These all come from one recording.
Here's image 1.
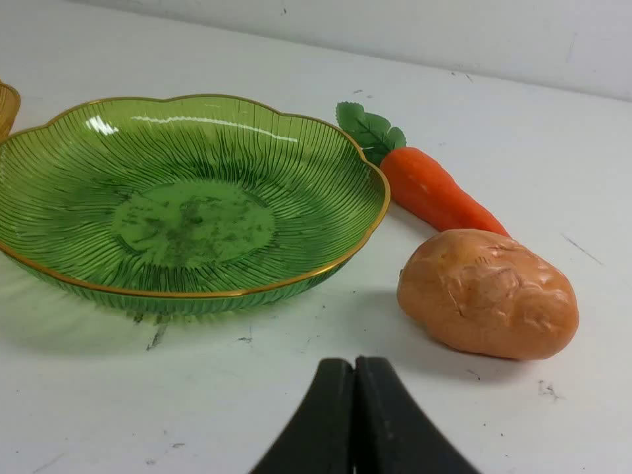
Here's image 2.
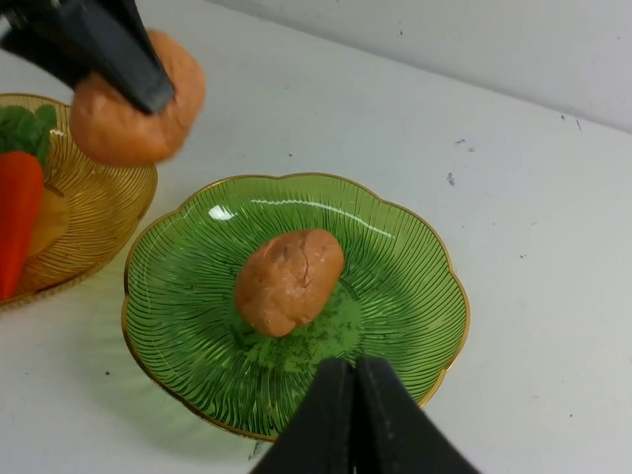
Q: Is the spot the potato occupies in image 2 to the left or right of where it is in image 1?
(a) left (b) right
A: a
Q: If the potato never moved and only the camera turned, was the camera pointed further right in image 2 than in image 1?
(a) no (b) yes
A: b
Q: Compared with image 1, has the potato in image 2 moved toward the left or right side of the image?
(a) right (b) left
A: b
